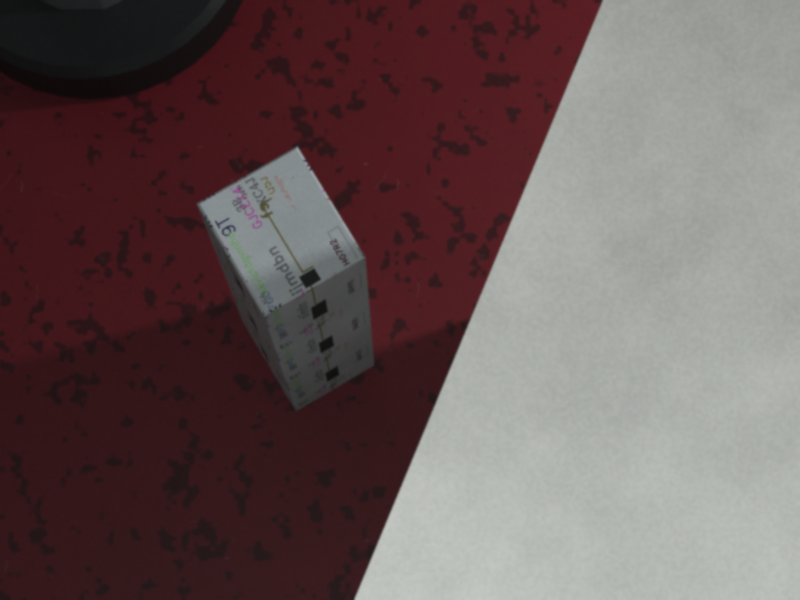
From the point at (584, 21), how far is the box seen at (293, 276) in m? Reply in plain English. The Euclidean distance from the point at (584, 21) to the box seen at (293, 276) measures 0.280 m.
Give me the range from the camera to the box seen at (293, 276). [m] Reply in plain English. Seen from the camera, the box seen at (293, 276) lies at a depth of 0.626 m.
Depth to the point at (422, 321), please. [m] Reply in plain English. Seen from the camera, the point at (422, 321) lies at a depth of 0.817 m.
Estimate depth: the point at (142, 508). [m] Reply in plain English. Along the camera's viewing axis, the point at (142, 508) is 0.799 m out.
